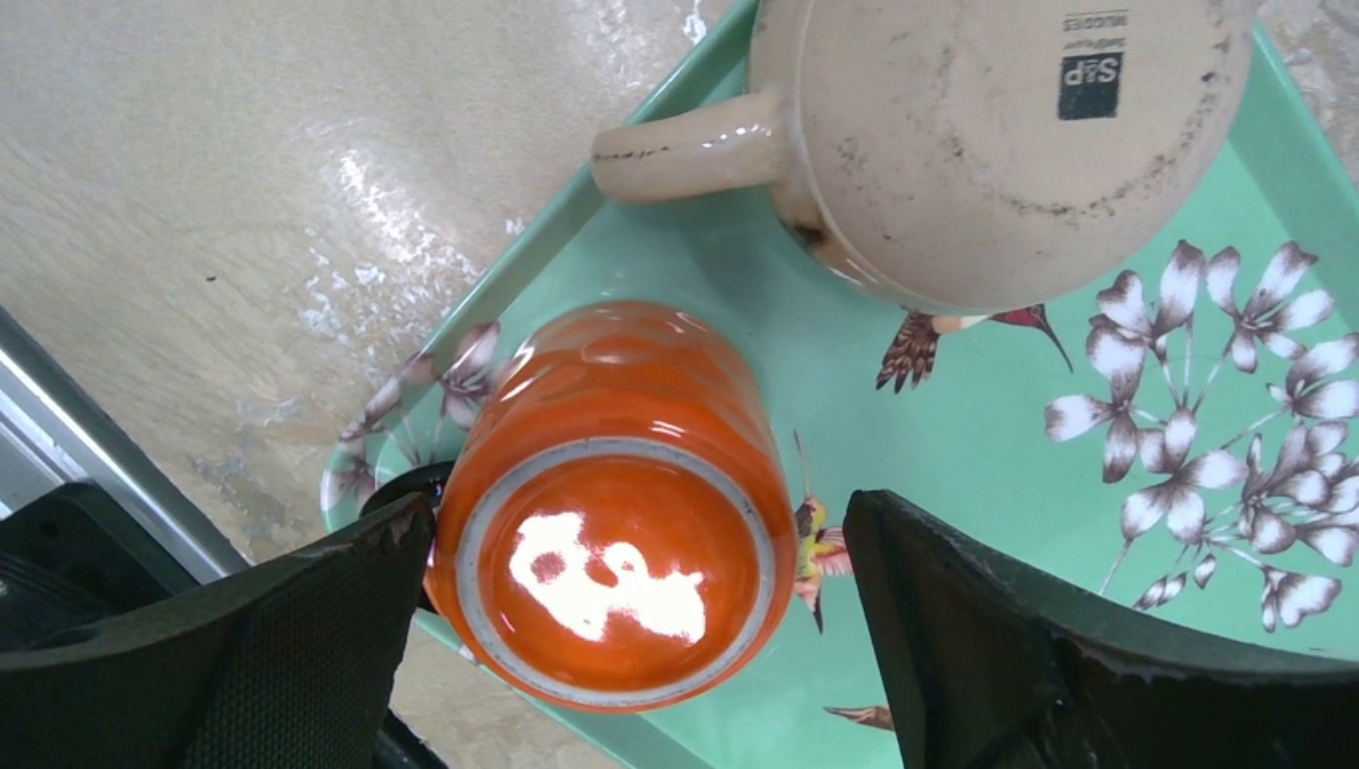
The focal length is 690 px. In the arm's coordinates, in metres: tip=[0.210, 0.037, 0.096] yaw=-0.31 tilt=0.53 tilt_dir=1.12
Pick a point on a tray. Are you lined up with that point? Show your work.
Tray: at (1220, 519)
Going straight down, the gripper lands at: (653, 507)
Gap right in the picture ≈ 0.216 m
Gap up in the picture ≈ -0.054 m
Picture right, in the arm's axes = (cos(yaw), sin(yaw)) = (cos(-0.31), sin(-0.31)) = (0.952, -0.305)
Picture up, in the arm's axes = (-sin(yaw), cos(yaw)) = (0.305, 0.952)
Move = gap right * picture right + gap up * picture up = 0.216 * (0.952, -0.305) + (-0.054) * (0.305, 0.952) = (0.189, -0.117) m
Target = tip + move = (0.210, 0.037) + (0.189, -0.117) = (0.399, -0.080) m
Distance to move = sqrt(0.189^2 + (-0.117)^2) = 0.222 m
Lined up (within 0.02 m)? 0.222 >= 0.02, so no
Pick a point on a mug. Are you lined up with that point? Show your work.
Mug: at (975, 140)
Going straight down, the gripper lands at: (653, 507)
Gap right in the picture ≈ 0.056 m
Gap up in the picture ≈ 0.075 m
Picture right, in the arm's axes = (cos(yaw), sin(yaw)) = (cos(-0.31), sin(-0.31)) = (0.952, -0.305)
Picture up, in the arm's axes = (-sin(yaw), cos(yaw)) = (0.305, 0.952)
Move = gap right * picture right + gap up * picture up = 0.056 * (0.952, -0.305) + 0.075 * (0.305, 0.952) = (0.076, 0.054) m
Target = tip + move = (0.210, 0.037) + (0.076, 0.054) = (0.286, 0.091) m
Distance to move = sqrt(0.076^2 + 0.054^2) = 0.093 m
Lined up (within 0.02 m)? 0.093 >= 0.02, so no
